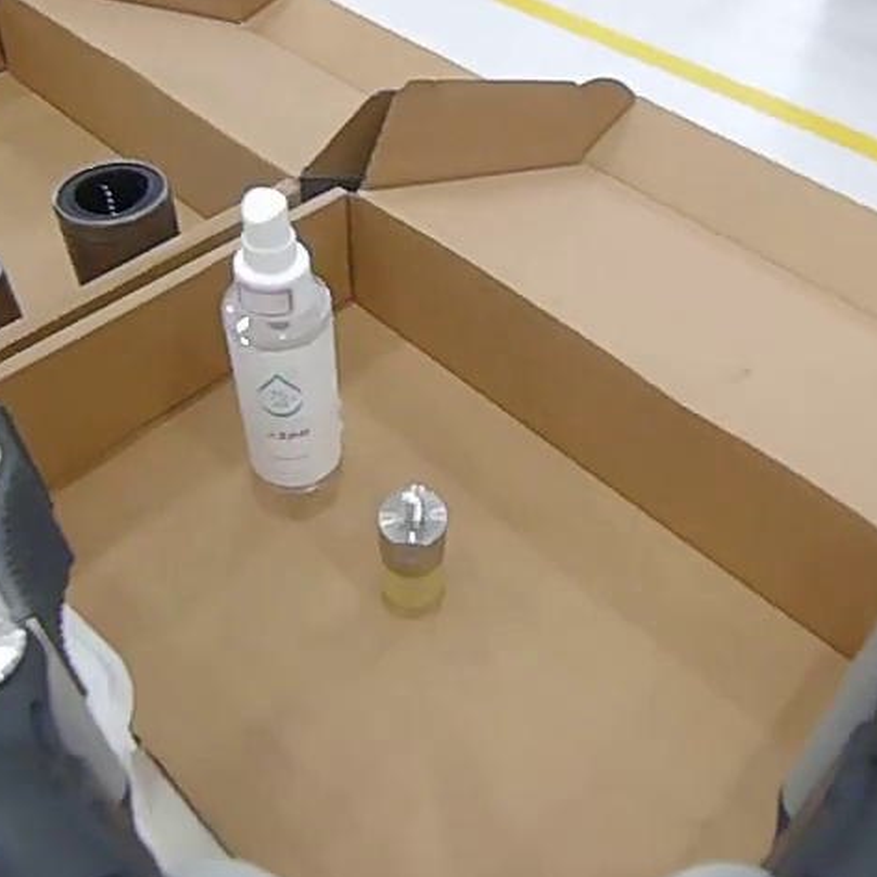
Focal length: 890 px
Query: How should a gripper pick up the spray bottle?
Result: Grip it gently around the middle of its body and keep it upright, without pressing the nozzle.
Query: How wide should I open the fingers to get around the bottle near (288,369)?
Result: The estimated width of the bottle near (288,369) is 3.8 centimeters.
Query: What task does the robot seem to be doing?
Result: It seems to be picking up or placing items in an open cardboard box.
Query: What's the range from the camera to the bottle near (288,369)?
Result: Measured from the camera, the bottle near (288,369) is 32.6 centimeters away.
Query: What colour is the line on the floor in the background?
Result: Yellow
